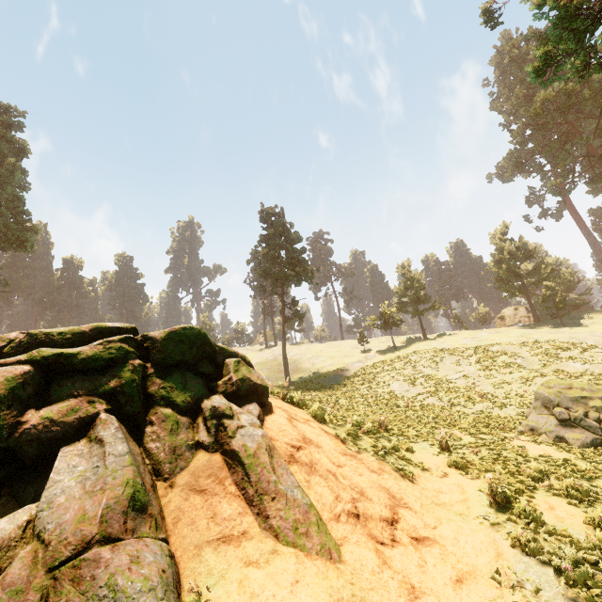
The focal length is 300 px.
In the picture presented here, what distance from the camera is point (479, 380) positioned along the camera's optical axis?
2511cm

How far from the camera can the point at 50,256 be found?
7775cm

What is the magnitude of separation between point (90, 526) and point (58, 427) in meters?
2.75

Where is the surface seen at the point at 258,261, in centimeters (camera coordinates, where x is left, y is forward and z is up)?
(571, 4016, 521)

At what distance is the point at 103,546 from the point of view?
4480 millimetres

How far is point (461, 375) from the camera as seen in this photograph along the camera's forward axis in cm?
2675

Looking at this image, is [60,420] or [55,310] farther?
[55,310]

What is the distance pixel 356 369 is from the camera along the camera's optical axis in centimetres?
3747

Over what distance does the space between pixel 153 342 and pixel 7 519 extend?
4237 mm

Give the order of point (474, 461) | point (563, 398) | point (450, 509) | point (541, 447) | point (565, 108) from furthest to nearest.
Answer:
1. point (565, 108)
2. point (563, 398)
3. point (541, 447)
4. point (474, 461)
5. point (450, 509)

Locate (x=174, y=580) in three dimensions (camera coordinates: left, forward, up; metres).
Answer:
(1.90, 4.52, -4.21)

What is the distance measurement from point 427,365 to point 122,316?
73.7m

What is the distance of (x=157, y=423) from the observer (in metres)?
7.38

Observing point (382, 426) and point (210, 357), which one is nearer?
point (210, 357)

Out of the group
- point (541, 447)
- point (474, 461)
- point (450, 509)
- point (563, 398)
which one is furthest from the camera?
point (563, 398)

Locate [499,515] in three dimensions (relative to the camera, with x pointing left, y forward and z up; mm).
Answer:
(-5293, 8047, -5746)

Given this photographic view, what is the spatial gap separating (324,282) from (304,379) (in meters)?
43.4

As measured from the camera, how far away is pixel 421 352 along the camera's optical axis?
35.5 m

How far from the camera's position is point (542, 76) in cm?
1109

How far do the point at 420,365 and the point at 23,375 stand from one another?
31702mm

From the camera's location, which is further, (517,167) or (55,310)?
(55,310)

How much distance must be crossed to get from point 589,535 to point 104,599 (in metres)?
9.85

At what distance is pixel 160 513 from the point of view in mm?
5730
